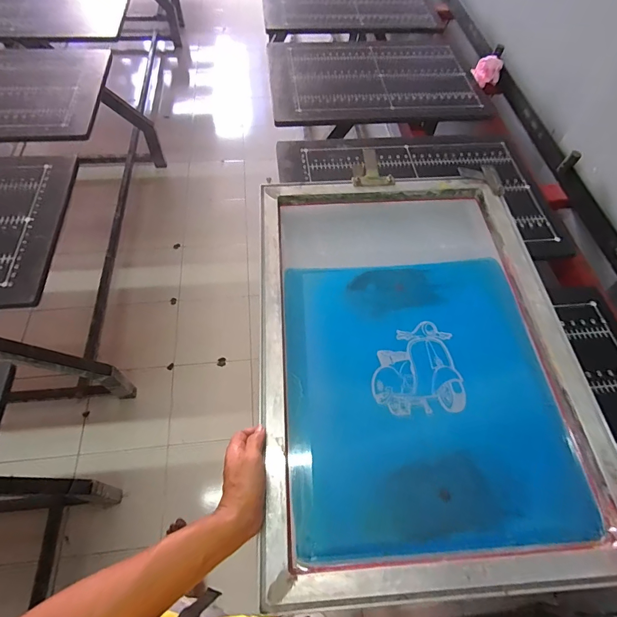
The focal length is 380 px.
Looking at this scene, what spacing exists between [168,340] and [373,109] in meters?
1.196

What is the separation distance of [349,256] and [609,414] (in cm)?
52.6

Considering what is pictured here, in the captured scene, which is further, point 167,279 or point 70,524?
point 167,279

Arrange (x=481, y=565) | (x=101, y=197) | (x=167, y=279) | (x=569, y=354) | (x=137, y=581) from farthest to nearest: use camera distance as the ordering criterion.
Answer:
(x=101, y=197)
(x=167, y=279)
(x=569, y=354)
(x=481, y=565)
(x=137, y=581)

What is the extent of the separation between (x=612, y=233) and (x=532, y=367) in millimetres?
471

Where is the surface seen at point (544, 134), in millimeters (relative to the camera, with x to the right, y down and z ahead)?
(626, -461, 1017)

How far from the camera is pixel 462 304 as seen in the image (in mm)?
658

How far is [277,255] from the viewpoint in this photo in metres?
0.669

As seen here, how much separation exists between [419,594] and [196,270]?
1662mm

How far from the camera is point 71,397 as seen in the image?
1.459m

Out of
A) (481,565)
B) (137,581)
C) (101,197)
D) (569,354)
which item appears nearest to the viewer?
(137,581)

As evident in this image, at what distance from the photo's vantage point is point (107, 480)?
1.350 m

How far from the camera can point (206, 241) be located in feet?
6.275

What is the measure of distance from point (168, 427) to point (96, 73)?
119.4 cm

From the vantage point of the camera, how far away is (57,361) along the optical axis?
1.210m

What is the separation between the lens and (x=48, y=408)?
1.423 meters

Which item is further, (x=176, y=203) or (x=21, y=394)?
(x=176, y=203)

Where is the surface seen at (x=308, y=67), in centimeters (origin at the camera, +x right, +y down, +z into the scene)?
(0.1, -72.5, 115.6)

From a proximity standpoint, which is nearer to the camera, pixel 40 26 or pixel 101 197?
pixel 40 26

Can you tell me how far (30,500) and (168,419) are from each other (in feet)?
1.557

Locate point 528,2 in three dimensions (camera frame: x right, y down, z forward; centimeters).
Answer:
(64.6, -89.8, 112.8)

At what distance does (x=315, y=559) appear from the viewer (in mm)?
459

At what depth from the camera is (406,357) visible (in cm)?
59.7
